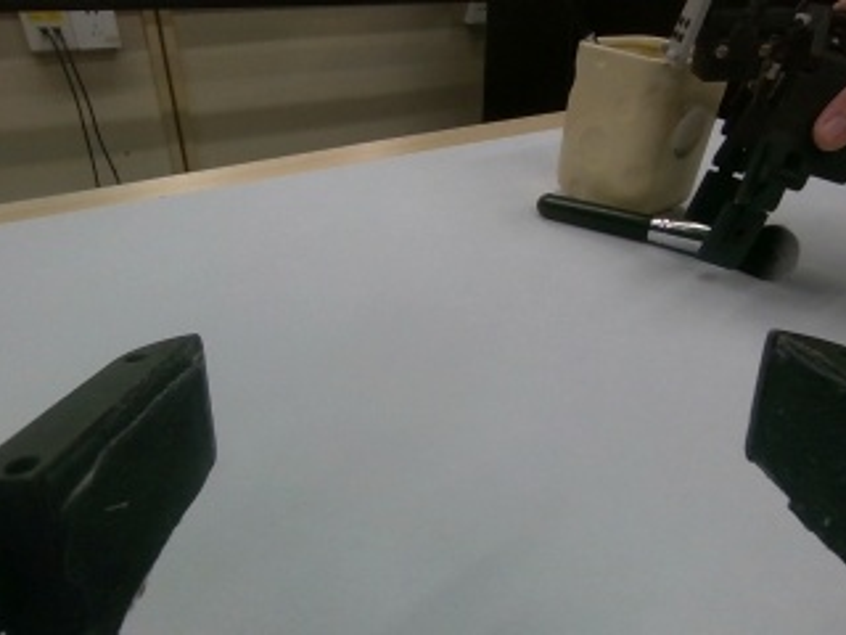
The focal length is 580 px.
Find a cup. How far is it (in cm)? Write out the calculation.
Position in the image: (635, 125)
Edge pixels: (565, 107), (708, 137)
Span in pixels = √((708 - 565)² + (137 - 107)²) = 146 px
Actual span ≈ 9.8 cm
Distance = focal length · actual span / span in pixels = 580 · 9.8 / 146 = 38.9 cm
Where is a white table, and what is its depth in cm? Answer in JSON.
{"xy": [366, 345], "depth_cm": 27.8}
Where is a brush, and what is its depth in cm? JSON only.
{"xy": [654, 231], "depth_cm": 37.5}
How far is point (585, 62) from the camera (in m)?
0.38
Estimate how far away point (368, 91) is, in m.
1.66
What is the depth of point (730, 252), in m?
0.33
